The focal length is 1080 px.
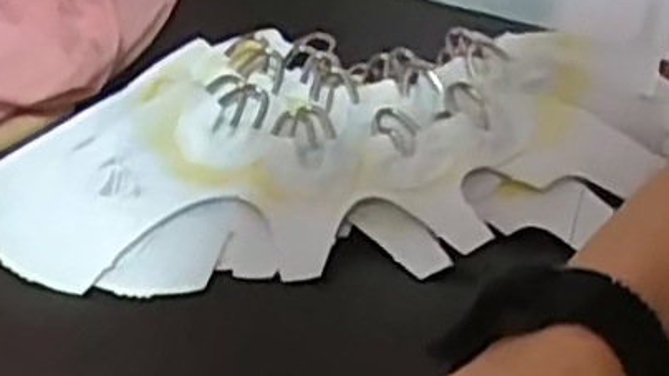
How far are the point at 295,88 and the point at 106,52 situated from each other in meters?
0.07

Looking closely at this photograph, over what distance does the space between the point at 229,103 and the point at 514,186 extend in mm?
113

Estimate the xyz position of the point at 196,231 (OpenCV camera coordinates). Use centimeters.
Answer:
(-4.9, 1.5, 38.6)

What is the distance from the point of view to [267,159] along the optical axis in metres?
0.40

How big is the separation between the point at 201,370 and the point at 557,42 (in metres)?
0.19

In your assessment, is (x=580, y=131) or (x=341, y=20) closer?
(x=580, y=131)

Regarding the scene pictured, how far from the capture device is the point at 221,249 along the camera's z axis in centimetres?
38.7

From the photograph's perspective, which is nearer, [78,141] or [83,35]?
[78,141]

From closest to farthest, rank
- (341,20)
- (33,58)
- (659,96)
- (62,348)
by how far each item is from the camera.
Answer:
1. (62,348)
2. (33,58)
3. (659,96)
4. (341,20)

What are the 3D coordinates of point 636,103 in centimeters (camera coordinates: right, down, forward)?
(12.1, -3.4, 43.0)

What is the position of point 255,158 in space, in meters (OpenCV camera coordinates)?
(-0.029, -0.011, 0.397)

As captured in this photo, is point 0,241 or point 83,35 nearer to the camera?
point 0,241

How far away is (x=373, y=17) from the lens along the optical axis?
0.54 metres

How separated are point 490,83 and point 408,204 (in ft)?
0.20

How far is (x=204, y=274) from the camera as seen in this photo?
0.38 m

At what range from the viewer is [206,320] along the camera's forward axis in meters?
0.37

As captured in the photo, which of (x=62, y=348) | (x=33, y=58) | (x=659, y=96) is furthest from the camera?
(x=659, y=96)

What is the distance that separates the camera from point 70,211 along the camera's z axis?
14.90 inches

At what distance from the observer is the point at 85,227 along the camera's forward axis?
0.38 metres

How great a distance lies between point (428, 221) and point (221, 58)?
105 mm

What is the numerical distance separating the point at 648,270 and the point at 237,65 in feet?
0.59

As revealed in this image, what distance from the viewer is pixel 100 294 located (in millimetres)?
377

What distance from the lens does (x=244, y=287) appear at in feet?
1.26
